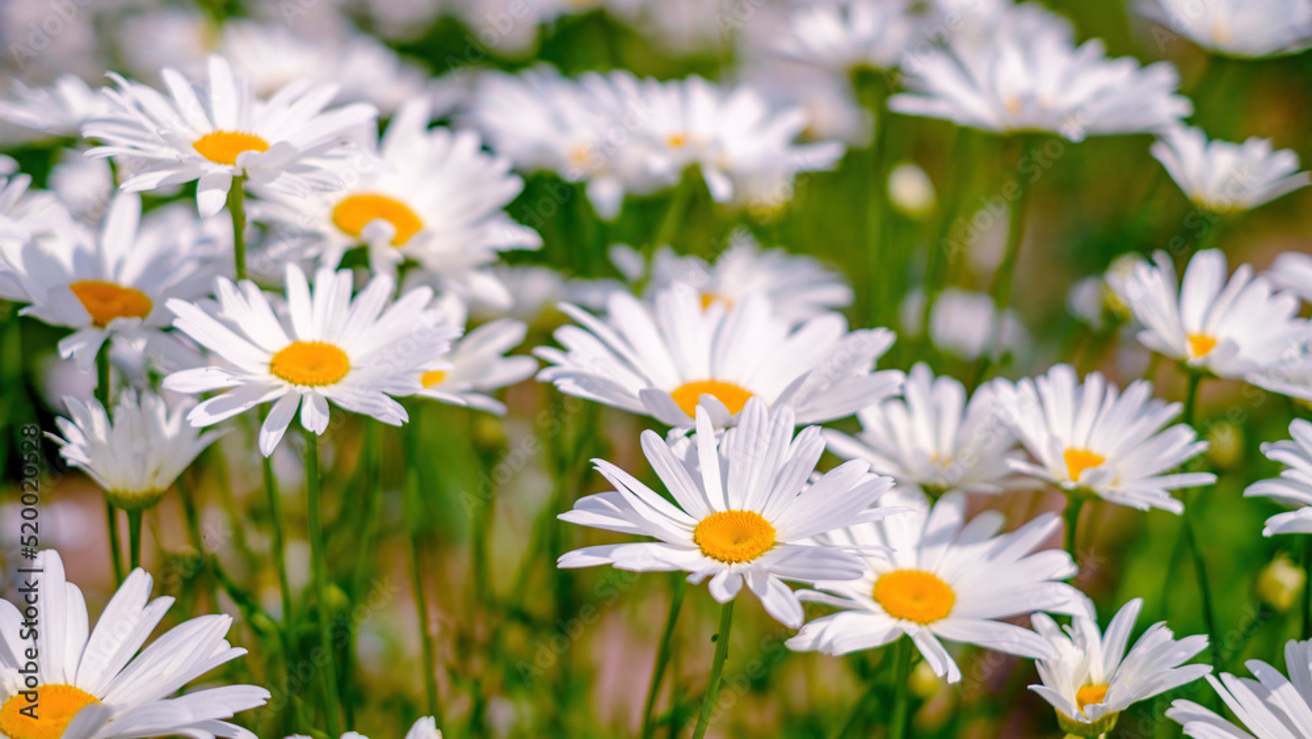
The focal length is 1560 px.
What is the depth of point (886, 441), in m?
0.28
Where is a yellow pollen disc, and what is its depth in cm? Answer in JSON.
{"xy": [377, 211], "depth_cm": 31.3}
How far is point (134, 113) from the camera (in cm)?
27.2
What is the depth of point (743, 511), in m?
0.25
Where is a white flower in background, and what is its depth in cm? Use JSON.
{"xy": [718, 358], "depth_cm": 29.2}
